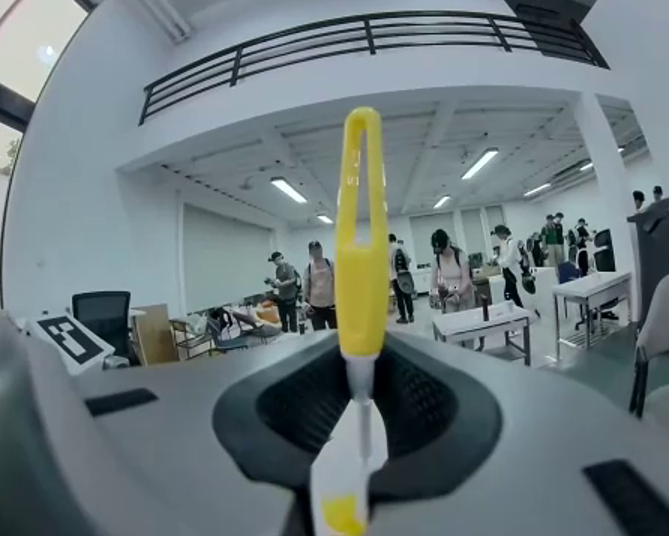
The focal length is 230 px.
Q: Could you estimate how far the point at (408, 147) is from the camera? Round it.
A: 2.8 metres.
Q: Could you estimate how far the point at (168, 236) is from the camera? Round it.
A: 3.1 metres.
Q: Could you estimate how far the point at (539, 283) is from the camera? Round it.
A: 3.4 metres.
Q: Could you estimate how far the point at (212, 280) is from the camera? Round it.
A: 4.1 metres.
